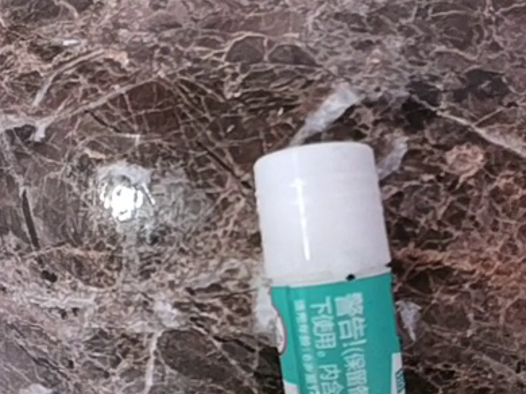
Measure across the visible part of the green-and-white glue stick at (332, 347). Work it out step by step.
Physical size ≈ 2.1 cm
Edges: (280, 354), (398, 340)
Apparent size = √((398 - 280)² + (354 - 340)²) = 119 px
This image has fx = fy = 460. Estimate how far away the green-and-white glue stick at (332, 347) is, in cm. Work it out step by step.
Depth = focal length × physical size / apparent size = 460 × 2.1 / 119 = 8.1 cm
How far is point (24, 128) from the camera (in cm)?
10.7
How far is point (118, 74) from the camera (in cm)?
10.5
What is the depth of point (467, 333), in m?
0.097
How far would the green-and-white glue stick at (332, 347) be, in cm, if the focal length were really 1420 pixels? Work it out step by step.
Depth = focal length × physical size / apparent size = 1420 × 2.1 / 119 = 25.1 cm
